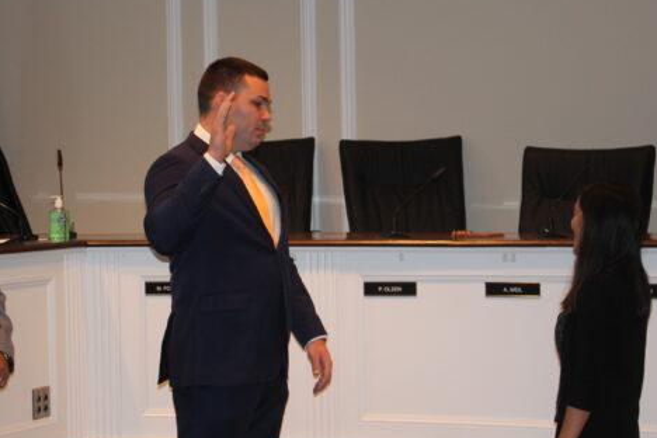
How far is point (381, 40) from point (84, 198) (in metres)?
2.27

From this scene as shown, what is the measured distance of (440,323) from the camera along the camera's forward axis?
394 cm

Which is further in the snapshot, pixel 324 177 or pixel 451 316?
pixel 324 177

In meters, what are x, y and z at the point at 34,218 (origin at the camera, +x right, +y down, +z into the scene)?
(-2.03, 0.00, 7.30)

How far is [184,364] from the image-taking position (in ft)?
9.06

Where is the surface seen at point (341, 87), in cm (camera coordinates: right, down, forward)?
(8, -83, 675)

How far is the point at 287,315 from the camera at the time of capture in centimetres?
284

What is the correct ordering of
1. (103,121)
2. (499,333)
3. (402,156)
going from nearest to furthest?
1. (499,333)
2. (402,156)
3. (103,121)

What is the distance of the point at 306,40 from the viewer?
6787 millimetres

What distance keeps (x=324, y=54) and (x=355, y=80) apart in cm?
27

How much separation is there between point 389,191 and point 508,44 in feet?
4.29

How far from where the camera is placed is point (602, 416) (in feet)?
8.72

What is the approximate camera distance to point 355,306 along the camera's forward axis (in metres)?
3.99

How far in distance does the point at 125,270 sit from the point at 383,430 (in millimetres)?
1159

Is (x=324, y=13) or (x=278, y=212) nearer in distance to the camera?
(x=278, y=212)

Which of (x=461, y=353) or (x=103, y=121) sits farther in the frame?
(x=103, y=121)

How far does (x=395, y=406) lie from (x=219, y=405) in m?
1.35

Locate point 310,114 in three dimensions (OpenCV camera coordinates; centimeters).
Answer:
(-11, -67, 679)

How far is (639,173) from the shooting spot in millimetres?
5120

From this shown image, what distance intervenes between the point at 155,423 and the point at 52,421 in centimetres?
39

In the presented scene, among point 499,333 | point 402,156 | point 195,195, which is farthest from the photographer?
point 402,156

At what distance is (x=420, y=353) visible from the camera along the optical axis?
395cm

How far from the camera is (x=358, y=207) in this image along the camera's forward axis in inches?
233
